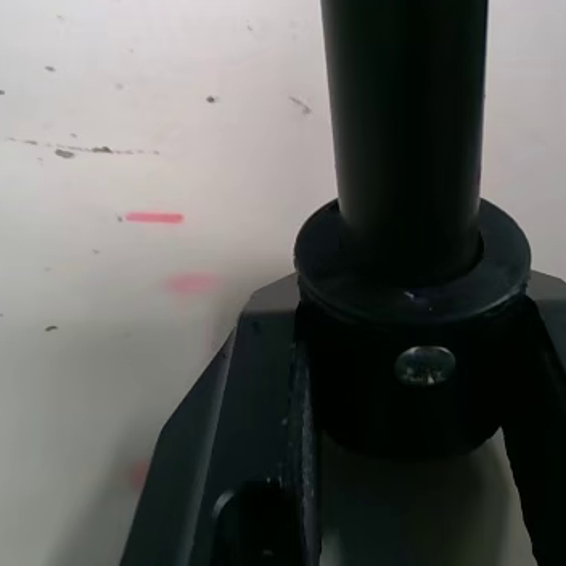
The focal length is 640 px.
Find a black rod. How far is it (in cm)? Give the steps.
Position in the image: (415, 166)
Endpoints: (328, 61), (483, 61)
Size in pixels = 483 - 328 = 155 px
Actual size ≈ 1.5 cm
Distance = focal length * actual size / size in pixels = 640 * 1.5 / 155 = 6.2 cm
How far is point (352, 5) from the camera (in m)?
0.060
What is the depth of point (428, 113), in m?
0.063
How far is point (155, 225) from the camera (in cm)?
11.8
